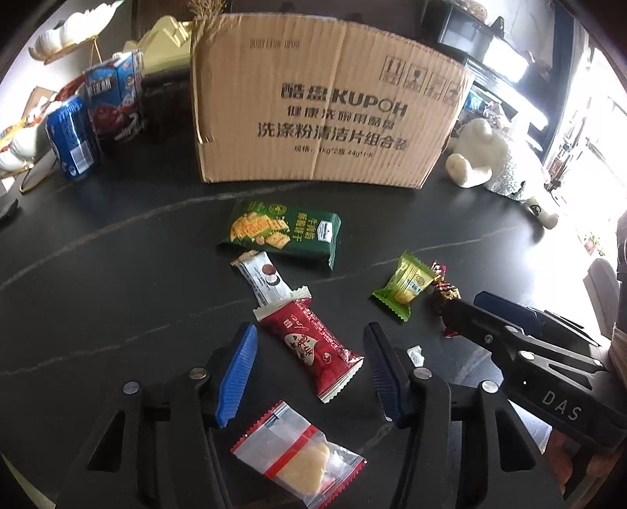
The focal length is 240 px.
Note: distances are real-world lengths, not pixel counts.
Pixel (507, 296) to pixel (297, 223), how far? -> 227 mm.
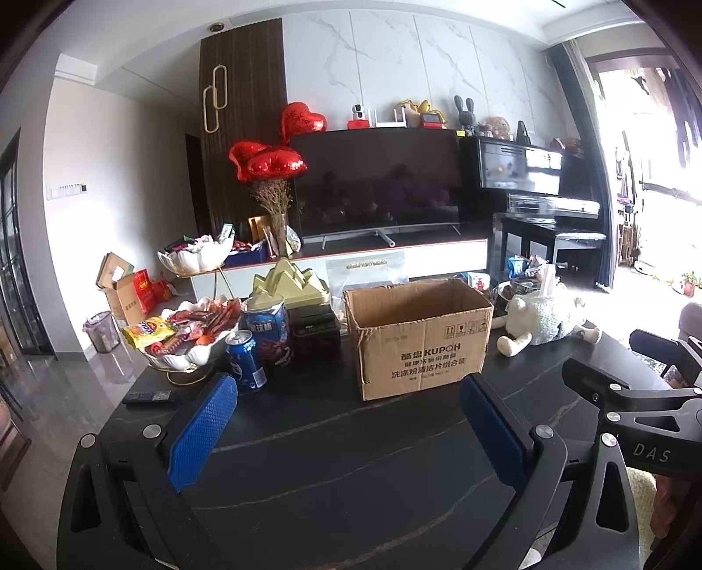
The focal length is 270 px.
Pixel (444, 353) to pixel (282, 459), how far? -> 306 mm.
